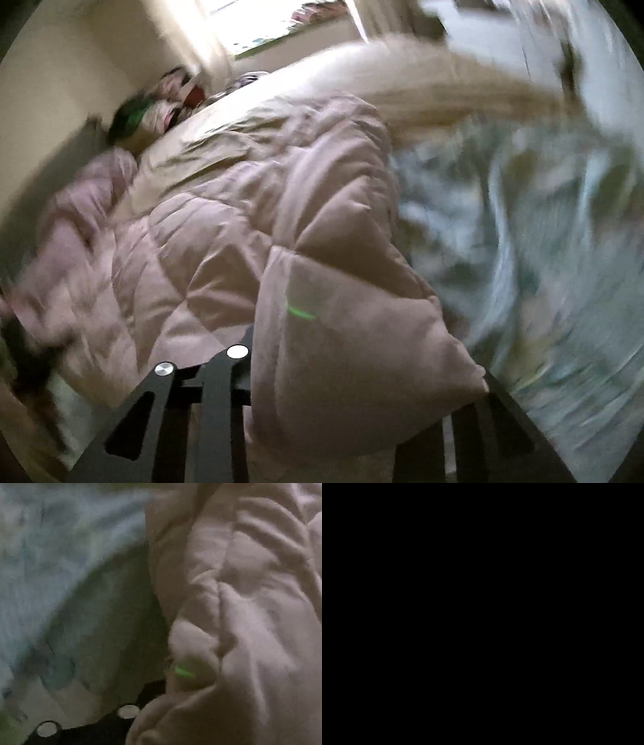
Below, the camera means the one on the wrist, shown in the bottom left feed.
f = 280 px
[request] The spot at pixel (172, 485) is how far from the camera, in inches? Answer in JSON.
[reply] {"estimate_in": 10.3}
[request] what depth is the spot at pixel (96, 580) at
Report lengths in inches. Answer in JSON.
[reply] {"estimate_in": 8.2}
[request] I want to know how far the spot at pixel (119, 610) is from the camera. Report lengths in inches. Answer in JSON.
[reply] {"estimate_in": 8.0}
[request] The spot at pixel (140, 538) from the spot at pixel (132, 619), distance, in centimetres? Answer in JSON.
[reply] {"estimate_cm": 7.1}
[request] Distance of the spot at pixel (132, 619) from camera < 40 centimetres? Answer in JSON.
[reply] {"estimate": true}
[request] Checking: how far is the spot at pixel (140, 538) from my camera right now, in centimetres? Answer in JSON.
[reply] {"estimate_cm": 22.9}
